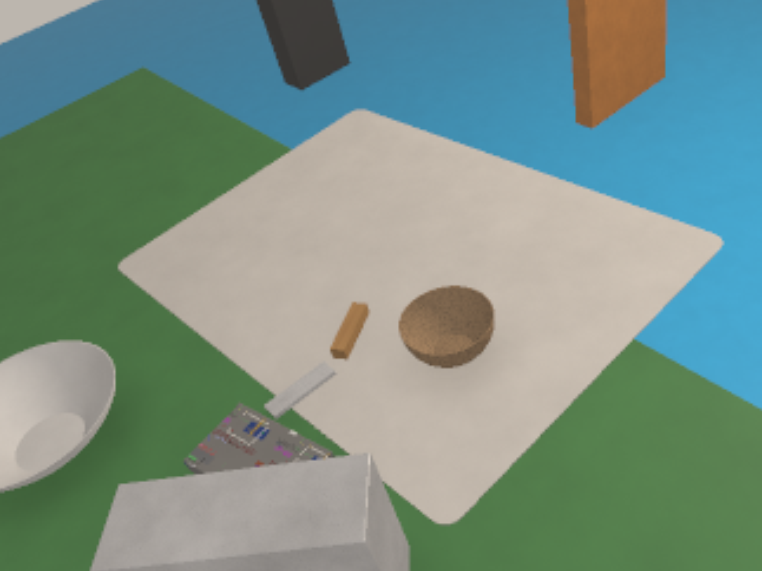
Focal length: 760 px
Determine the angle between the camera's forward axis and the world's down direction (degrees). 50
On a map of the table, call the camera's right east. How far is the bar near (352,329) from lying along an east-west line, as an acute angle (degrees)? 71
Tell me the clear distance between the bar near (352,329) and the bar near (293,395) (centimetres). 1
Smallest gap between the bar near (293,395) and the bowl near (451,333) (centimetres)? 7
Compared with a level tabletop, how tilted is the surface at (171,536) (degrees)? 0
